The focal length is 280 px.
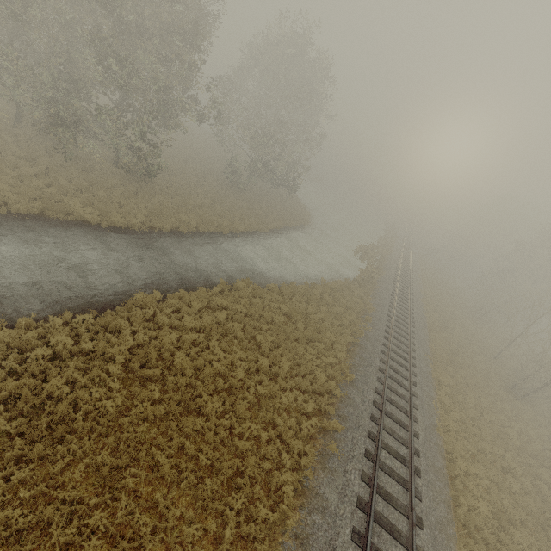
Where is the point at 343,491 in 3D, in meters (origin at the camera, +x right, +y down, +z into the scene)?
(2.38, 7.49, 9.57)

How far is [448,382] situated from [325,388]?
445 inches

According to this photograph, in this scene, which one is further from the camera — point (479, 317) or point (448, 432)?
point (479, 317)

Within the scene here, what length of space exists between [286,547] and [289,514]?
0.82 meters

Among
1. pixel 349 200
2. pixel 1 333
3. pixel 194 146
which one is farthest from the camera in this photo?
pixel 349 200

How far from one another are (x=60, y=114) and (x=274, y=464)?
23251mm

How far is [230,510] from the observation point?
7.92 metres

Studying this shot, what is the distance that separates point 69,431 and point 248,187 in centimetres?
3397

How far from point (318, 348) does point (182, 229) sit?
1284cm

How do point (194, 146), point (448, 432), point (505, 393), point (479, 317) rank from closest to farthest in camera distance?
1. point (448, 432)
2. point (505, 393)
3. point (479, 317)
4. point (194, 146)

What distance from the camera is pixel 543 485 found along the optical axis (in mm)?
14578

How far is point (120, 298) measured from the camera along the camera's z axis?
42.1 feet

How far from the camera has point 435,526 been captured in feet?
33.1

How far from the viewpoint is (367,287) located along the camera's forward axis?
2756 cm

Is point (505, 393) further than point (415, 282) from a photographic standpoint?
No

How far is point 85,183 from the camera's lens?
61.7 feet

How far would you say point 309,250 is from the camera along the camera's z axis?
29.7 metres

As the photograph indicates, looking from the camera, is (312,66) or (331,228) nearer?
(312,66)

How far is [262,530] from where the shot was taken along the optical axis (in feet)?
26.3

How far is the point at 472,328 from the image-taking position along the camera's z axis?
3100 cm
